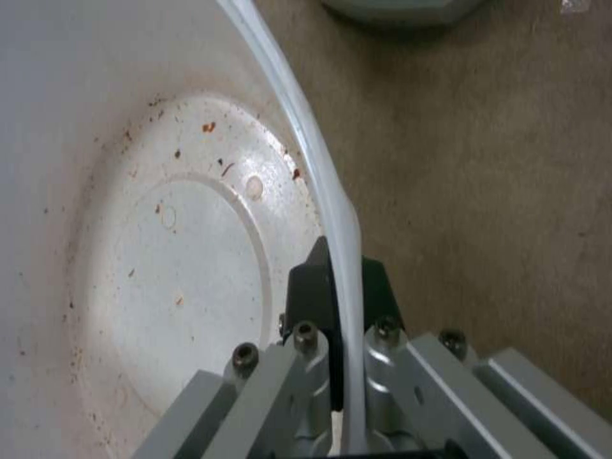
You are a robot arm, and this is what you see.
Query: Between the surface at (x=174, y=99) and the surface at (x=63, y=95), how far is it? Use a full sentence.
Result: The actual distance between the surface at (x=63, y=95) and the surface at (x=174, y=99) is close to 2.3 inches.
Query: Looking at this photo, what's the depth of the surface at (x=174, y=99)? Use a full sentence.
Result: From the lens, the surface at (x=174, y=99) is about 7.2 inches away.
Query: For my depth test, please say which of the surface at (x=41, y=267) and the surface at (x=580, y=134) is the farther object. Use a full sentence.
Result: Comparing the surface at (x=41, y=267) with the surface at (x=580, y=134), the object at greater depth is the surface at (x=580, y=134).
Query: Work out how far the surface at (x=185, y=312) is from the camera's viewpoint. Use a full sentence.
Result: The camera is separated from the surface at (x=185, y=312) by 7.2 inches.
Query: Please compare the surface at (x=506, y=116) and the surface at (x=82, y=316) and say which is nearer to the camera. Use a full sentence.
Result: Of the surface at (x=506, y=116) and the surface at (x=82, y=316), the camera is closer to the surface at (x=82, y=316).
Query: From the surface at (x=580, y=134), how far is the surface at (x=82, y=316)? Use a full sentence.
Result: Measured point to point, the surface at (x=580, y=134) and the surface at (x=82, y=316) are 31.0 inches apart.
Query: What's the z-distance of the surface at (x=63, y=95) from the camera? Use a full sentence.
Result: From where the picture was taken, the surface at (x=63, y=95) is about 6.7 inches away.
